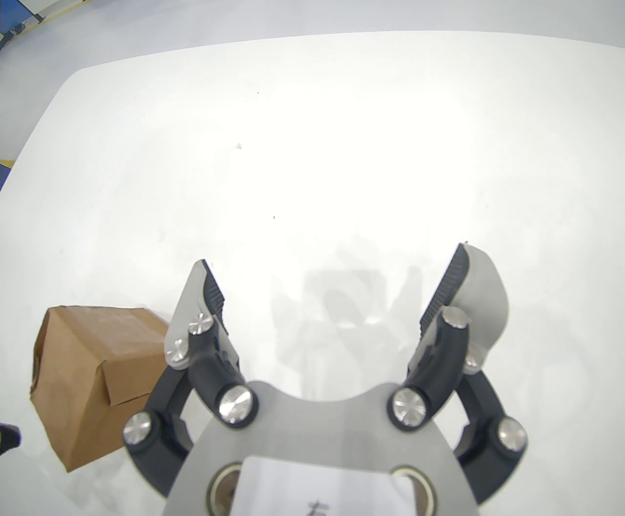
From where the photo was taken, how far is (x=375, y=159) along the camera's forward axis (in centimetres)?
22.7

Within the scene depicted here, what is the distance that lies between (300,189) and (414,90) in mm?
158

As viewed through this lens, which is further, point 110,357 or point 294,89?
point 294,89

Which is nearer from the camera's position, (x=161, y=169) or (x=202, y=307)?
(x=202, y=307)

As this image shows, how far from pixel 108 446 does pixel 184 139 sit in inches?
12.23

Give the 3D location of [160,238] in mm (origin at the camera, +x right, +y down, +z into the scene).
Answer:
(-176, -7, 254)

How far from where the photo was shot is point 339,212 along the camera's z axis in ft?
0.718

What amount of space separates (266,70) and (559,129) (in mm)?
325

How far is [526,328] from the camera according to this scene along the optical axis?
6.42 inches

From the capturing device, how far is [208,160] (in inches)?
10.76

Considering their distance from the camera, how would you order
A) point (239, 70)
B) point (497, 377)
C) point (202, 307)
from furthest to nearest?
point (239, 70)
point (497, 377)
point (202, 307)

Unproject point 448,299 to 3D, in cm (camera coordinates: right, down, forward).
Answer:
(4.5, 1.9, 8.1)

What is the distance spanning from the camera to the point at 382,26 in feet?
4.009

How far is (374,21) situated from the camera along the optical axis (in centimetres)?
124.9

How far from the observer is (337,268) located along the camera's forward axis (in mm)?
204

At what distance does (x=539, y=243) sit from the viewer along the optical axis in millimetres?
177

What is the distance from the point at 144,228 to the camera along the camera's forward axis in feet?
0.864

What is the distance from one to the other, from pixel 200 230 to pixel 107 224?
0.146 m

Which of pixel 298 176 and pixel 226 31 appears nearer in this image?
pixel 298 176

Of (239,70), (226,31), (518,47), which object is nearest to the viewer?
(518,47)

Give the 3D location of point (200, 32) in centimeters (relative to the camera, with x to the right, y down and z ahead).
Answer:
(-85.1, -150.9, 157.2)

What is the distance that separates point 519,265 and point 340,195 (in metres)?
0.154

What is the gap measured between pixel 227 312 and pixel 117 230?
190 millimetres
